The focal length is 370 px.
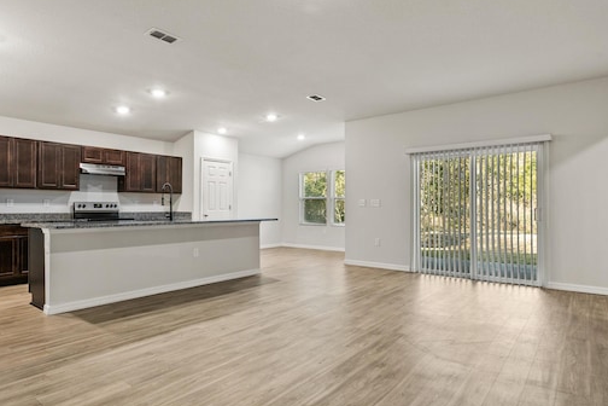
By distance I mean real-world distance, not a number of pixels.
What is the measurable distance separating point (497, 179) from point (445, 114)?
1312mm

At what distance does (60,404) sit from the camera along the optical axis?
1927mm

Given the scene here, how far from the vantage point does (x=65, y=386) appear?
213 centimetres

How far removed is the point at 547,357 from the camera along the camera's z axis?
8.93 ft

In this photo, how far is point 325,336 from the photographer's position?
10.1ft

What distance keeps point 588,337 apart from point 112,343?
12.8 ft

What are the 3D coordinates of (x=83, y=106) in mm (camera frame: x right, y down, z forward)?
(-3269, -1416, 5345)

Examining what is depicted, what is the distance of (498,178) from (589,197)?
3.46 feet

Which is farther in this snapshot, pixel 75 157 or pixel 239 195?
pixel 239 195

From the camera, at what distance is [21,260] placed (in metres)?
5.13

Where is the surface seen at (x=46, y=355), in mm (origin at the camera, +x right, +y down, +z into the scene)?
(-1892, 1121, 2570)

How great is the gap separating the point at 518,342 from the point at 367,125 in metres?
4.62

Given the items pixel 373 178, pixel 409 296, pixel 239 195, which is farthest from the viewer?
pixel 239 195

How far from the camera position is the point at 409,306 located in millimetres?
4057

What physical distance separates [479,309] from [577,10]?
9.33 ft

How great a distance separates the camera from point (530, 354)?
2763 millimetres

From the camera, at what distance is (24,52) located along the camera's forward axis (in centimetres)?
363

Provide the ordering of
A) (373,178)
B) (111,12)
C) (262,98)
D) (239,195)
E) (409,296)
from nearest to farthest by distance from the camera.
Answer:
(111,12), (409,296), (262,98), (373,178), (239,195)

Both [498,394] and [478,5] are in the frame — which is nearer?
[498,394]

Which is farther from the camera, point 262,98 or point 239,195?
point 239,195

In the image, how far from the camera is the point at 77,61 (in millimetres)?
3896

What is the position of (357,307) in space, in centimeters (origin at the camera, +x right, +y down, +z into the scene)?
(58, 114, 399)

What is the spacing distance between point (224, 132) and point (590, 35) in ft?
19.1
